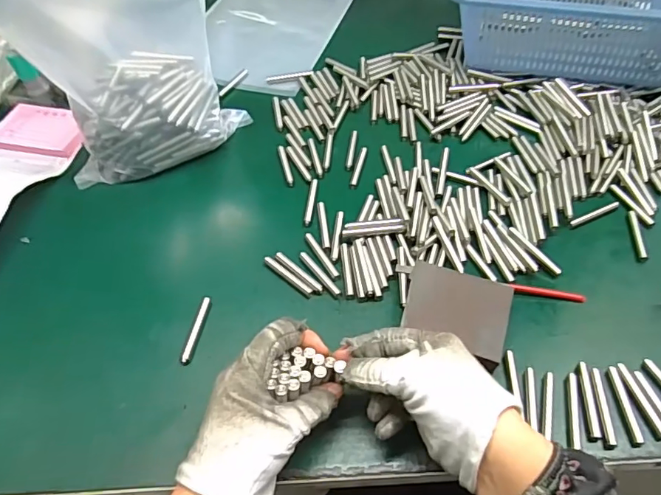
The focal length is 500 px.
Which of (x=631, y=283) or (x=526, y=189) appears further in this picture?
(x=526, y=189)

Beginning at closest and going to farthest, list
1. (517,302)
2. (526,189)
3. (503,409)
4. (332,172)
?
(503,409) → (517,302) → (526,189) → (332,172)

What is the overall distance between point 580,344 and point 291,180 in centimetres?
31.3

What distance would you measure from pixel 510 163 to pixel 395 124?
0.139 metres

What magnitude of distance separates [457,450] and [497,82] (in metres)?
0.456

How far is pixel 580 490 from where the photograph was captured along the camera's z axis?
0.232 m

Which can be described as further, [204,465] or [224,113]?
[224,113]

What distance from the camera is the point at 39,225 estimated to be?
1.687ft

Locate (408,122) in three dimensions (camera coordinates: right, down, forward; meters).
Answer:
(0.091, -0.141, 0.561)

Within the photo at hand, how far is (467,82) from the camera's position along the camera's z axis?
59.3 cm

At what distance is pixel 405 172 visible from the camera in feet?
1.651

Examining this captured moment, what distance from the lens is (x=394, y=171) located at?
1.668 feet

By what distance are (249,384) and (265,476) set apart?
0.178ft

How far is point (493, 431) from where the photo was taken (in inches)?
10.03

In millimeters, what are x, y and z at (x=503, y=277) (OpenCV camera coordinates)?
(151, 26, 415)

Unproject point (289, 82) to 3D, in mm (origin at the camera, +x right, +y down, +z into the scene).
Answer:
(-47, -204, 634)

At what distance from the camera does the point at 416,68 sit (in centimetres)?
61.1

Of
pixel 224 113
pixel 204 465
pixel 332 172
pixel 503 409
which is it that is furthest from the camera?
pixel 224 113

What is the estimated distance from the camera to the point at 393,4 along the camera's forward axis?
34.54 inches

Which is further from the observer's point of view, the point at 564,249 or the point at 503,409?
the point at 564,249

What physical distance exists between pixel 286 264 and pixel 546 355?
9.08 inches

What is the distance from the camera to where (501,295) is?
375 millimetres

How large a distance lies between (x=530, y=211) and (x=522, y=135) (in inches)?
4.58
